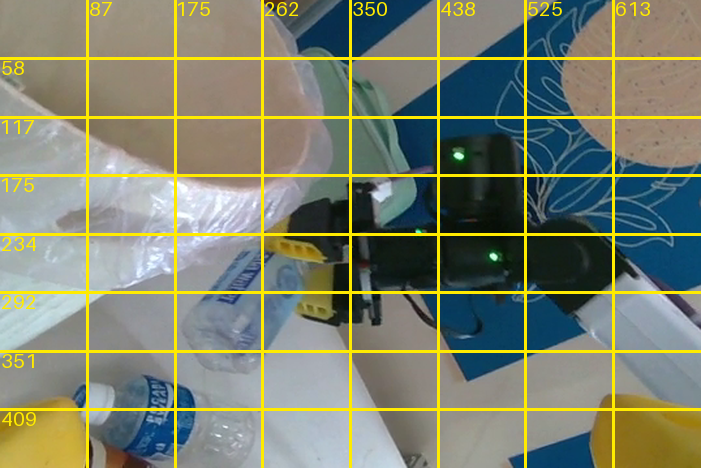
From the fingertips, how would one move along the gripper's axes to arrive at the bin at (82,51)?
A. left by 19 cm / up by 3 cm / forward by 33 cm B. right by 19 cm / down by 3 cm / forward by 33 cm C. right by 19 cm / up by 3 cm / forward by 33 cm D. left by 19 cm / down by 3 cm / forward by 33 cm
A.
